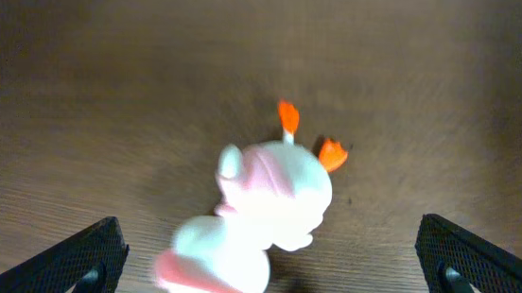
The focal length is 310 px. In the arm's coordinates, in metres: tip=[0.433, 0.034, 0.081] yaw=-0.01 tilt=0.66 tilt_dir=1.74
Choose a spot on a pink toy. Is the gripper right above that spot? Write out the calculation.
Pink toy: at (271, 175)
Where the gripper would land: (286, 214)
Error right in the picture ≈ -0.006 m
Error up in the picture ≈ 0.019 m
Picture right, in the arm's axes = (cos(yaw), sin(yaw)) = (cos(-0.01), sin(-0.01)) = (1.000, -0.010)
Picture up, in the arm's axes = (-sin(yaw), cos(yaw)) = (0.010, 1.000)
Move = error right × picture right + error up × picture up = -0.006 × (1.000, -0.010) + 0.019 × (0.010, 1.000) = (-0.006, 0.019) m
Goal = tip + move = (0.433, 0.034) + (-0.006, 0.019) = (0.427, 0.053) m
Length of the move = √((-0.006)² + 0.019²) = 0.01992 m
Lined up (within 0.02 m)? 0.01992 < 0.02, so yes
